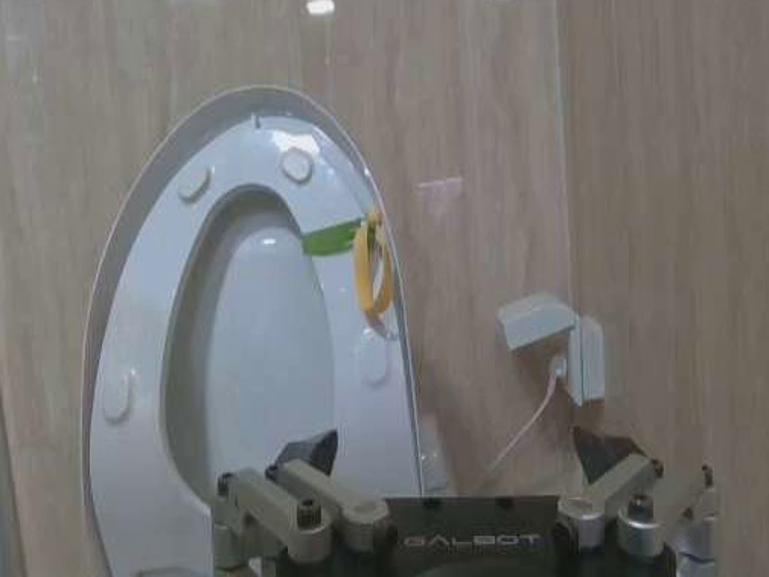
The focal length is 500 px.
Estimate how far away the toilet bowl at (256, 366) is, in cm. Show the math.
True size ≈ 37.8 cm
Edge pixels: (84, 384), (408, 352)
Size in pixels = √((408 - 84)² + (384 - 352)²) = 326 px
Distance from the camera = focal length · true size / size in pixels = 500 · 37.8 / 326 = 58.0 cm
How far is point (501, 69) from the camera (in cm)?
90.5
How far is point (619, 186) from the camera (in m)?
0.695
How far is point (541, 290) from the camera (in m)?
0.933
